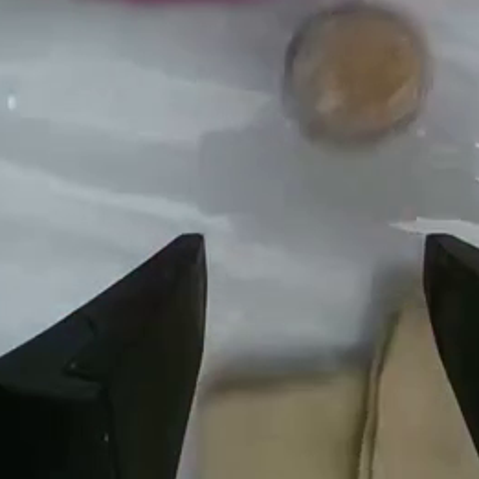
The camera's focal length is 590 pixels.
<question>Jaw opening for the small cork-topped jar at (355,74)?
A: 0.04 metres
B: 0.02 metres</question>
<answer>A</answer>
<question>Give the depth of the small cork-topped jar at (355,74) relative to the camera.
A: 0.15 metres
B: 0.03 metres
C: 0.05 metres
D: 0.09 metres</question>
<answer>A</answer>
